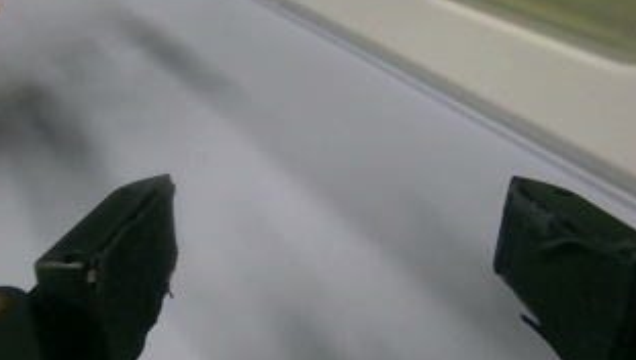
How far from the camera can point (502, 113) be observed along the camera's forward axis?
0.688 ft

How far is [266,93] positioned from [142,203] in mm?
183

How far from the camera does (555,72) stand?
0.712ft

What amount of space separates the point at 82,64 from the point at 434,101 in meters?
0.229

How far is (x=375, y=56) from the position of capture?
0.255 m

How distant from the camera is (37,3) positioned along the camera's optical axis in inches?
13.84

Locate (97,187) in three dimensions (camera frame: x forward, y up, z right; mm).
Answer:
(223, -4, -114)

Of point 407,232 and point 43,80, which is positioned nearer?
point 407,232

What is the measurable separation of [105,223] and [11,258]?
0.564 feet

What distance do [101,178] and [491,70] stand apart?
0.672 ft

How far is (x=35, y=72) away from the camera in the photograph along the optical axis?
0.957ft

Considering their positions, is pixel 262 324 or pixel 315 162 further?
pixel 315 162

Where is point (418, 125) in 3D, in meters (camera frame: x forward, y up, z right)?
(0.226, 0.027, 0.050)

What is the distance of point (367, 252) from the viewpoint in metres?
0.185

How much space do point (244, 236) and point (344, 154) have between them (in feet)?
0.208

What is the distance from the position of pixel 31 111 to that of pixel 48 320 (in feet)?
0.833

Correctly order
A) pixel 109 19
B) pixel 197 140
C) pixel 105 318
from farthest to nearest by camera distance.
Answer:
1. pixel 109 19
2. pixel 197 140
3. pixel 105 318

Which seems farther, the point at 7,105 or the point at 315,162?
the point at 7,105

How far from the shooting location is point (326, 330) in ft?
0.548

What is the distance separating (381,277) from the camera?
0.178 m

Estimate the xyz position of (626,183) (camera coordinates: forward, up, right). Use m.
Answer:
(0.182, -0.001, 0.122)

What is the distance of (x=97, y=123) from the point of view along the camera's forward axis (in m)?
0.253

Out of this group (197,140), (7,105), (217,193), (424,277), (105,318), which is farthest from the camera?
(7,105)
